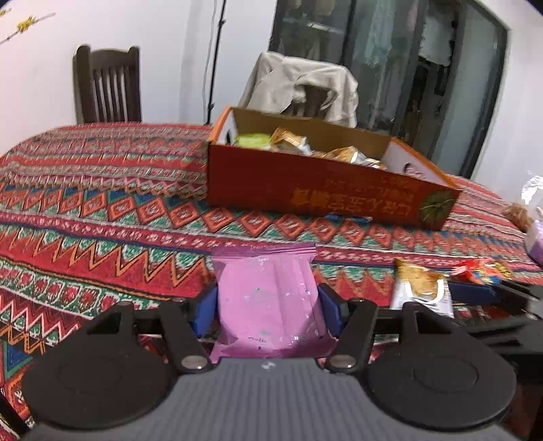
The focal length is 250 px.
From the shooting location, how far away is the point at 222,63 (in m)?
1.450

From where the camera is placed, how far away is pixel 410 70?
155.2 cm

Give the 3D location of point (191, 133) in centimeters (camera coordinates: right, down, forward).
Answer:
(-15.5, -18.2, 46.0)

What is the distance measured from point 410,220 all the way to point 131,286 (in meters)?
0.314

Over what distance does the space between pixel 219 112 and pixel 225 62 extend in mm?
363

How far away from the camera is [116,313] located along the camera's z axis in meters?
0.077

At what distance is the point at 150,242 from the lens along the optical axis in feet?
0.663

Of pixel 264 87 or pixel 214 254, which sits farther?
pixel 264 87

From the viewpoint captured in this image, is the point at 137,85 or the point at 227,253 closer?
the point at 227,253

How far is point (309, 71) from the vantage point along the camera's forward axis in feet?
3.299

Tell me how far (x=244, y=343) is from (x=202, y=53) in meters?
1.852

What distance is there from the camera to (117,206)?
0.769ft

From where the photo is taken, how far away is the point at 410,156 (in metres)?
0.391

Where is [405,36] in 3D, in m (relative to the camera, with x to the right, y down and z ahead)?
(1.185, -1.660, 1.514)

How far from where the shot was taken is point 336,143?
445mm

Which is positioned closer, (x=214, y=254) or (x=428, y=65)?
(x=214, y=254)

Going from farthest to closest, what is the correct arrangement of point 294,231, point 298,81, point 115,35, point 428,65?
point 428,65 → point 298,81 → point 115,35 → point 294,231

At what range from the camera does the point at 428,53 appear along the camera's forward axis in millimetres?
1930

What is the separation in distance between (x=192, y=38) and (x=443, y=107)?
2.173 m

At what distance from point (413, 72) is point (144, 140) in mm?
2125

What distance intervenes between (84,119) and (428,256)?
0.877 metres

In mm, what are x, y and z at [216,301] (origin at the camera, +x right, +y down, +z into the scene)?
(-29, 41, 134)

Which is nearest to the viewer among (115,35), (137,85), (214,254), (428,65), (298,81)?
(214,254)
